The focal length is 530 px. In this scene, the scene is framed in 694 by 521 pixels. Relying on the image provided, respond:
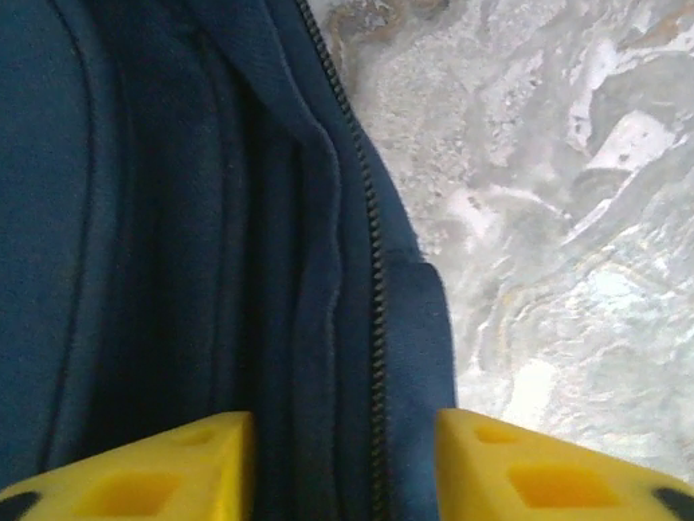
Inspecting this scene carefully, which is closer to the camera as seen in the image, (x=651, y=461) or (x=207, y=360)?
(x=207, y=360)

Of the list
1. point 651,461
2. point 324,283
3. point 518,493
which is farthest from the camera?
point 651,461

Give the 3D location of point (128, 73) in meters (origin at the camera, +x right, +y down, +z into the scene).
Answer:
(-0.047, -0.040, 0.109)

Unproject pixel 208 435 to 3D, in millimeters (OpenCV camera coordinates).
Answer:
(-21, 27, 81)

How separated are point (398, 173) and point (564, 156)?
0.06m

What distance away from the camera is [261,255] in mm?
102

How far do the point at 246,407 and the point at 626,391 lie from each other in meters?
0.14

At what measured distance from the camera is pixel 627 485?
6.6 centimetres

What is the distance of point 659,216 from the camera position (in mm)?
194

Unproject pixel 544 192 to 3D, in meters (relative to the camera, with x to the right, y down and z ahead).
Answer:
(0.069, -0.024, 0.187)

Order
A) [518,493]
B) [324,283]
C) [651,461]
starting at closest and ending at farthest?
[518,493]
[324,283]
[651,461]

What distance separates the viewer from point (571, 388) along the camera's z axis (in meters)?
0.18

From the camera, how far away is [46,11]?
0.347ft

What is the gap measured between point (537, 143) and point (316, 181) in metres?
0.12

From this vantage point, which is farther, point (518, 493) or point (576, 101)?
point (576, 101)

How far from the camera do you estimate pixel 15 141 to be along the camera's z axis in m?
0.10

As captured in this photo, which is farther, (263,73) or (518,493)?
(263,73)

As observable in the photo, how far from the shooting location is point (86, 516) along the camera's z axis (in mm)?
63

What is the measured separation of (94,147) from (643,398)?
18.7cm

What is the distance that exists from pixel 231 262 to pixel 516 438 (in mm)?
57

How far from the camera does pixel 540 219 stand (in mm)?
186

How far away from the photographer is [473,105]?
0.19 m
